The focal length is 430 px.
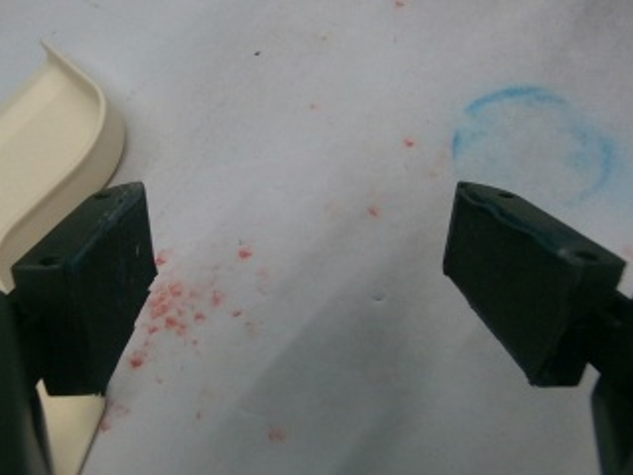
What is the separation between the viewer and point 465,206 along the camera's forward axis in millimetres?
101

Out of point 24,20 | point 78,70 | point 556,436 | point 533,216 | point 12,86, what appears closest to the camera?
point 533,216

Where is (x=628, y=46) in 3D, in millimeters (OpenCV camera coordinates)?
(104, -64, 153)

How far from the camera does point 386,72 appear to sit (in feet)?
0.556

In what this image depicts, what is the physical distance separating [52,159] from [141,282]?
12.9 centimetres

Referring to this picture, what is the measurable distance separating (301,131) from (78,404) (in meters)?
0.123

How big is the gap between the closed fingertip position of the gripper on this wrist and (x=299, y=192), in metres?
0.048

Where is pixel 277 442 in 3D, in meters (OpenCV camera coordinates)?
(-0.011, 0.058, 0.120)

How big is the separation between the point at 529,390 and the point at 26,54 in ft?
0.944

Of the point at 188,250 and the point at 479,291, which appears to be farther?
the point at 188,250

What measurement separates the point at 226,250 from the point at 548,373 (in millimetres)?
102

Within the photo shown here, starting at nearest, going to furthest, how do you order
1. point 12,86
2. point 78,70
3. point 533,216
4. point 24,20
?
point 533,216
point 78,70
point 12,86
point 24,20

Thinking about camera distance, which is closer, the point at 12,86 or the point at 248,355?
the point at 248,355

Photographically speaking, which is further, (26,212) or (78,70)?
(78,70)

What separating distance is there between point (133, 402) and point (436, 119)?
14.0cm

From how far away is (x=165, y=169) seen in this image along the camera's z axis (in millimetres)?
171

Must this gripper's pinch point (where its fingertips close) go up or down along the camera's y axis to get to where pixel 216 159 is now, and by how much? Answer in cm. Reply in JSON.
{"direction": "up", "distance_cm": 2.7}

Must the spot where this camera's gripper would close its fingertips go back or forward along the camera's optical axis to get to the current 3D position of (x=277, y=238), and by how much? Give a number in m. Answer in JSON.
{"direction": "forward", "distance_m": 0.040}

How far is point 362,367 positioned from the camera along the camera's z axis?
0.125m

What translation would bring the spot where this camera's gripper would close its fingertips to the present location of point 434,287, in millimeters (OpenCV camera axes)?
(40, 19, 23)

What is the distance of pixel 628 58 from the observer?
0.495 ft

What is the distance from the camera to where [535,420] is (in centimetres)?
11.2

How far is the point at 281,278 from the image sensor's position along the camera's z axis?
141 millimetres

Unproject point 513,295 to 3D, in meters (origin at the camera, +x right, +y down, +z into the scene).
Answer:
(0.039, 0.012, 0.089)

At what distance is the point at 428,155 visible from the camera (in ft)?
0.492

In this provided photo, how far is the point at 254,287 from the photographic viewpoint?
0.464 ft

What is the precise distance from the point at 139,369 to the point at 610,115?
171 millimetres
